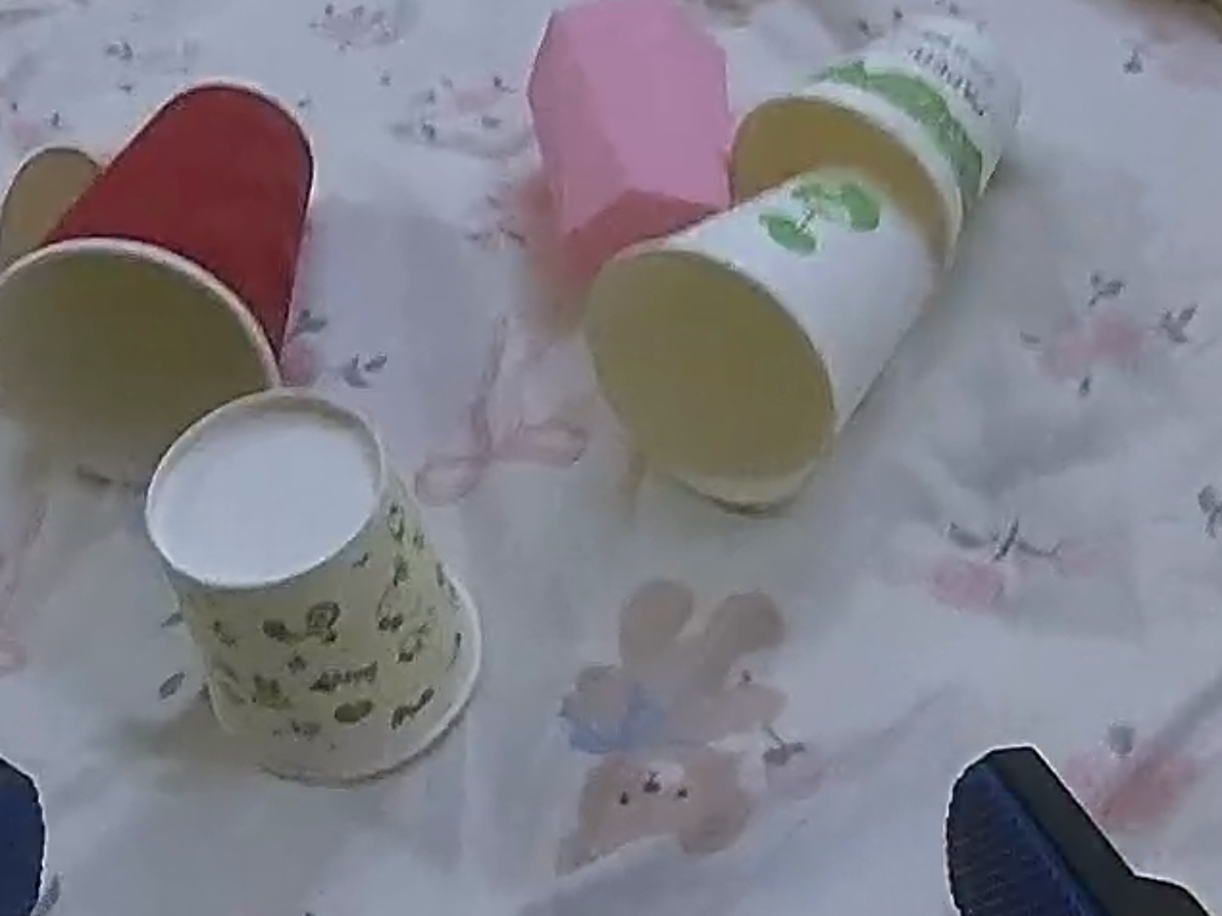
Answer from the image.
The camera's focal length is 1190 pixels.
> in the picture, is the yellow cartoon-print paper cup at x=331, y=628 down or up relative to the red cup at x=151, y=306?
down
> The location of the pink box at x=632, y=106: how do I move the yellow cartoon-print paper cup at x=331, y=628 there, using the camera's left/right, up/down and forward/back? Report lengths in m. Round it.
right 0.07 m, up 0.14 m, forward 0.10 m
> To reach the pink box at x=632, y=106, which way would the red cup at x=151, y=306 need to slide across the image, right or left?
right
> Would a 0.032 m gap between the fingers be wide enough for the yellow cartoon-print paper cup at x=331, y=628? True or false?
false
